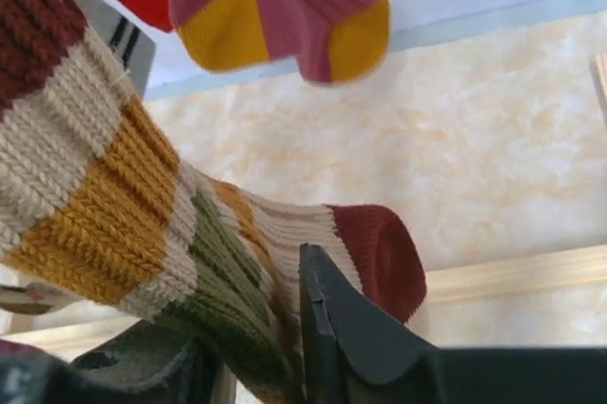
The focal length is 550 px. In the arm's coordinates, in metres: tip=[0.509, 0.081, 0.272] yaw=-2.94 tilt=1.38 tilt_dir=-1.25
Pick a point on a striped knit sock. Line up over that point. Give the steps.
Striped knit sock: pixel (81, 211)
Where the gripper would land: (490, 368)
Offset right in the image ≈ 0.019 m (measured parallel to the ground, though from here the point appears left of the landing spot)
Offset up in the image ≈ -0.021 m (measured parallel to the ground, though from here the point appears above the landing spot)
Image right, in the arm's axes = (cos(yaw), sin(yaw)) = (cos(-2.94), sin(-2.94)) = (-0.980, -0.200)
Image up, in the arm's axes = (-sin(yaw), cos(yaw)) = (0.200, -0.980)
Move = offset right × image right + offset up × image up = 0.019 × (-0.980, -0.200) + (-0.021) × (0.200, -0.980) = (-0.023, 0.017) m
New position = tip + move = (0.509, 0.081) + (-0.023, 0.017) = (0.486, 0.098) m
Length of the move = √((-0.023)² + 0.017²) = 0.029 m
Lined up before the move (within 0.02 m)? 0.029 ≥ 0.02, so no
